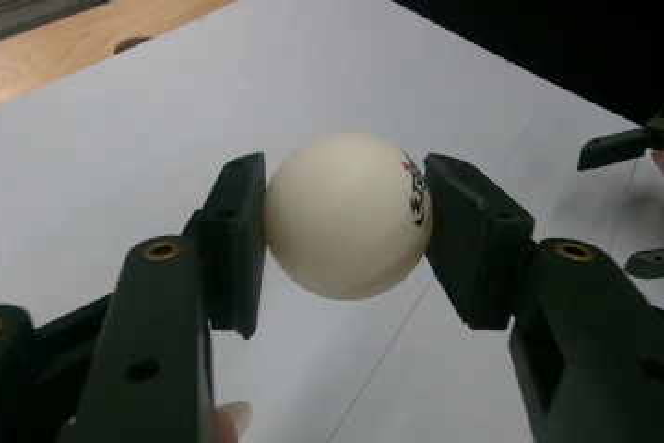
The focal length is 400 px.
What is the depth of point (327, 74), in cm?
35.5
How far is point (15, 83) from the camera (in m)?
0.318
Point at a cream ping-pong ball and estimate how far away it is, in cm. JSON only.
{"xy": [347, 216], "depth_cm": 8.9}
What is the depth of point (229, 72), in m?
0.333
